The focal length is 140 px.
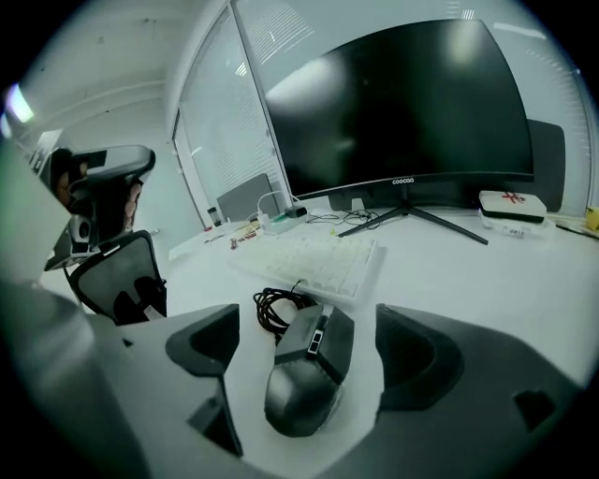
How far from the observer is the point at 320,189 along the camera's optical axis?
36.9cm

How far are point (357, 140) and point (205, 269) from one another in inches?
22.33

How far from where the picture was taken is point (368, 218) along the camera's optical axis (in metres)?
0.39

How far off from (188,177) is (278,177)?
198.6 cm

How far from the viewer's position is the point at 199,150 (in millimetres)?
1068

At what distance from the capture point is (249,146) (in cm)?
66.9

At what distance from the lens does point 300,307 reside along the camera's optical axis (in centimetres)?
17.5

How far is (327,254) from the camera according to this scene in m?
0.24

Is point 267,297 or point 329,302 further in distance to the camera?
point 267,297

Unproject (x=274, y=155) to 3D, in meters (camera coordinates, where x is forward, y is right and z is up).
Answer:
(0.599, -0.126, 0.385)

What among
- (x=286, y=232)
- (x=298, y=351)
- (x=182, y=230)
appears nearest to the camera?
(x=298, y=351)

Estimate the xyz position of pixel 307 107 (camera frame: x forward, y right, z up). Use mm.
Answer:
(279, 14, 329)

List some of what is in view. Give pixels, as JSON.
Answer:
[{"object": "mouse", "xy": [299, 393]}]

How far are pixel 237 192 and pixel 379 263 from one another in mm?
934

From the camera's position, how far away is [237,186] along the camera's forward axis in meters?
0.85

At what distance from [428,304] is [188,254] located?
97.2 centimetres

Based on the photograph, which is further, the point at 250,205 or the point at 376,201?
the point at 250,205

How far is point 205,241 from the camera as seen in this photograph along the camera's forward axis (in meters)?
0.83
